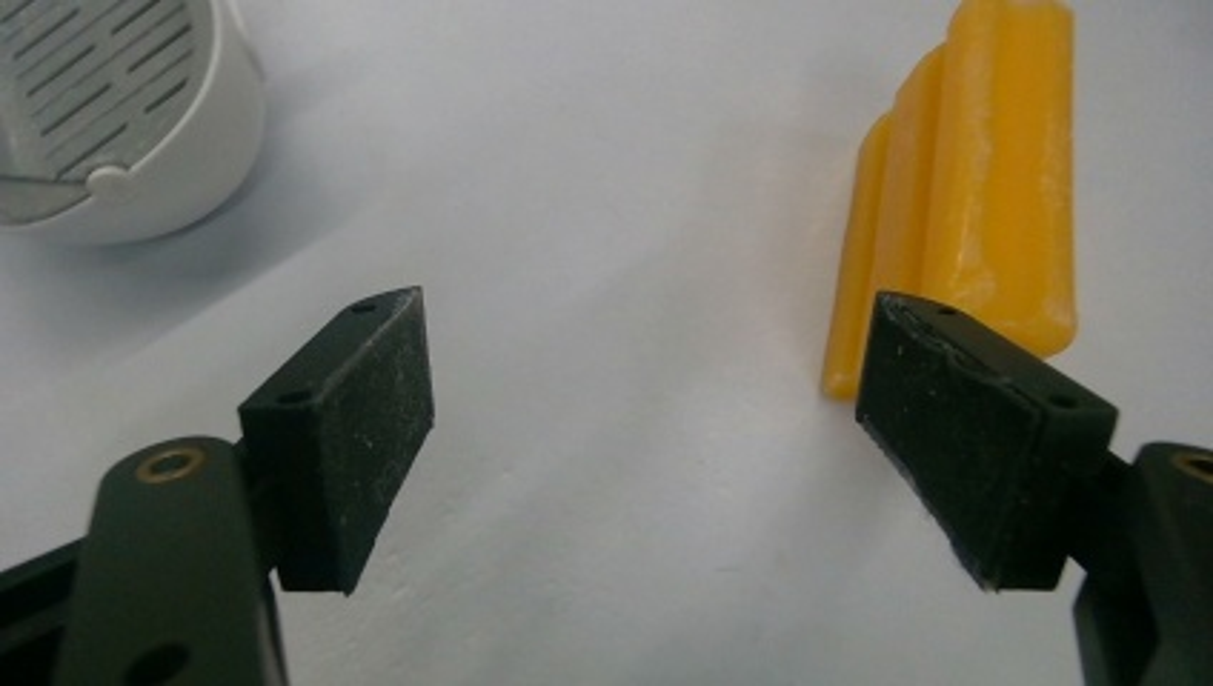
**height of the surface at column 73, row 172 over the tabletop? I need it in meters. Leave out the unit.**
0.034

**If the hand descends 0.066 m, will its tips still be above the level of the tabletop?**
yep

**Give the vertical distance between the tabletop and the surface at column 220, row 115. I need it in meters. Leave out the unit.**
0.041

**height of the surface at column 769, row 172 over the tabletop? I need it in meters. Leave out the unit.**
0.000

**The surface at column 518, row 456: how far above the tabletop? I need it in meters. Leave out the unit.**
0.000

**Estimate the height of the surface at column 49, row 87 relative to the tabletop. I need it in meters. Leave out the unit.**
0.031

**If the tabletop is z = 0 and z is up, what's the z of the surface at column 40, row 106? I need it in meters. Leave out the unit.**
0.030

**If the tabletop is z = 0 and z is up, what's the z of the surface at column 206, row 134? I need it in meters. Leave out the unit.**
0.039

